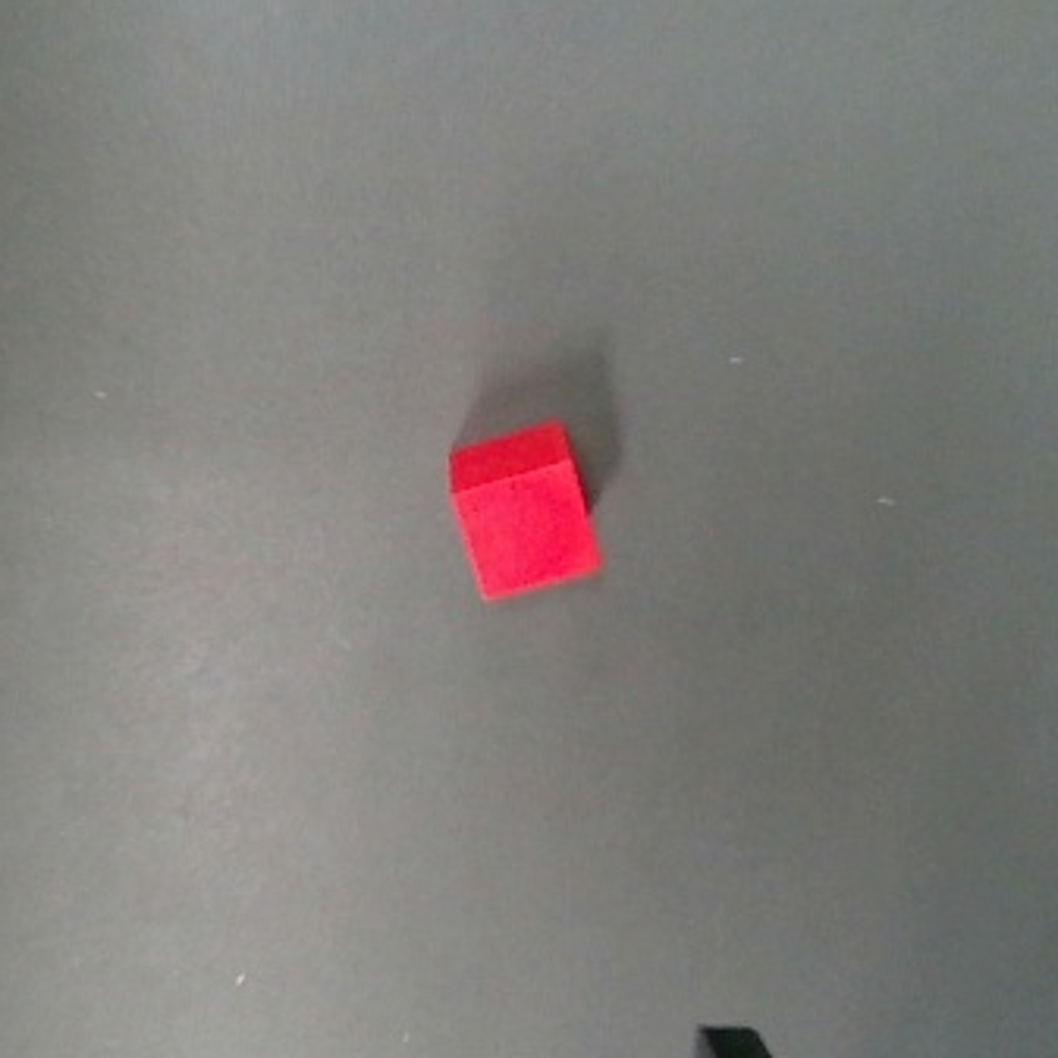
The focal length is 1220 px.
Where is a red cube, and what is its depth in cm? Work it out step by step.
Position in the image: (516, 485)
Edge pixels: (503, 437), (542, 586)
Span in the image = sqrt((542 - 503)^2 + (586 - 437)^2) = 154 px
Real span: about 4.6 cm
Distance = focal length * real span / span in the image = 1220 * 4.6 / 154 = 36.4 cm
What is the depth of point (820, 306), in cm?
35.5
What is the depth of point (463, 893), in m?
0.45
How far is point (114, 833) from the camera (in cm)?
44.1
